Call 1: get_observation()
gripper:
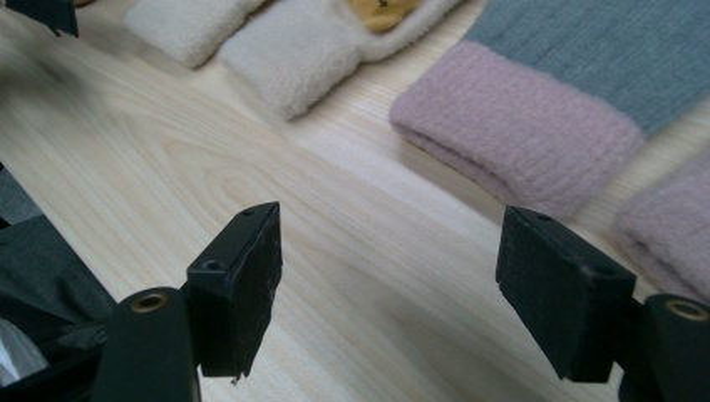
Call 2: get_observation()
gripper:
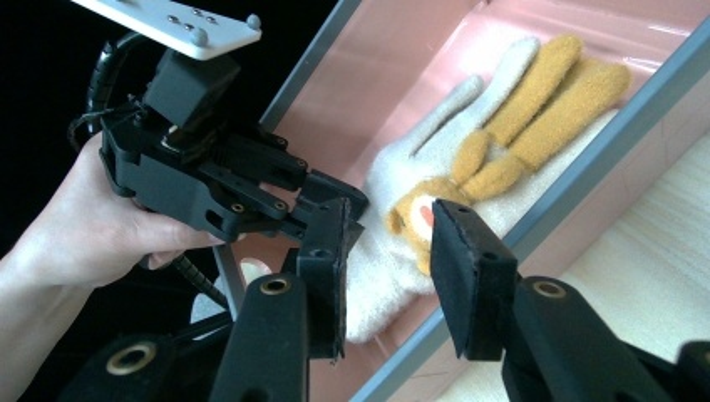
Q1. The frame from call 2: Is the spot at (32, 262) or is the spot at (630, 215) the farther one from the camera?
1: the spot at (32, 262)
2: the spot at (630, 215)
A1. 1

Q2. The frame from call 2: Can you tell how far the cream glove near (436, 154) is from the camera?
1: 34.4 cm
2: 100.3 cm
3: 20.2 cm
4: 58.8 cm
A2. 3

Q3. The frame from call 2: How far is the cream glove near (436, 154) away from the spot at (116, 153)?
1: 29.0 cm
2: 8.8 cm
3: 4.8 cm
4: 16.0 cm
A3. 4

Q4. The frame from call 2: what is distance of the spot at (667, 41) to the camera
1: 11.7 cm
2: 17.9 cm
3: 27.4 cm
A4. 2

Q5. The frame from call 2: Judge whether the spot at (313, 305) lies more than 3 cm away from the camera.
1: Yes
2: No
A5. 1

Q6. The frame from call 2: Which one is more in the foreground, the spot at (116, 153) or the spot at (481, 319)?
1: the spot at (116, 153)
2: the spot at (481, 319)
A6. 2

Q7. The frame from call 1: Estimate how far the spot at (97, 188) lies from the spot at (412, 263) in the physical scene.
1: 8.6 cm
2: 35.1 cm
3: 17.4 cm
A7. 3

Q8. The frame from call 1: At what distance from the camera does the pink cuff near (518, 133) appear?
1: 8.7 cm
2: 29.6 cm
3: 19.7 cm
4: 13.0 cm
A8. 4

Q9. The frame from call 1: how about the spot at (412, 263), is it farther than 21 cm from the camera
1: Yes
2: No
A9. 2

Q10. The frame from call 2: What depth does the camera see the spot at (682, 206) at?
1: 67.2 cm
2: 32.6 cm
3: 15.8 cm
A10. 3

